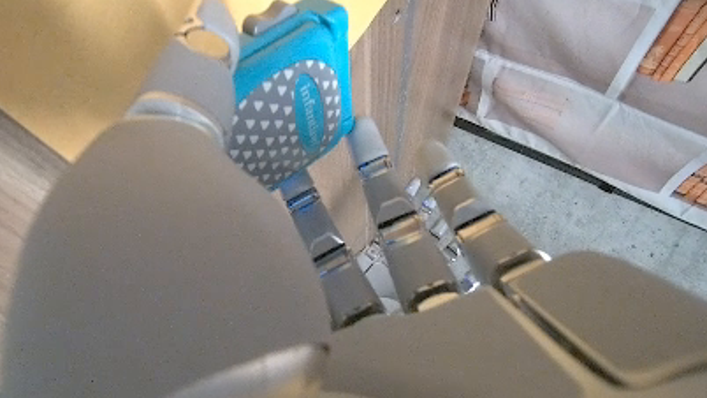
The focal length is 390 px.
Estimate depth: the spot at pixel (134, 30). roughly 0.182 m
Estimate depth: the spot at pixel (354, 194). roughly 0.618 m
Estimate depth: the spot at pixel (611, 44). roughly 0.666 m
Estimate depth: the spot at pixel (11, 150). roughly 0.154 m
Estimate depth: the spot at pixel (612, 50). roughly 0.671 m
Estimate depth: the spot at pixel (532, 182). roughly 0.998 m
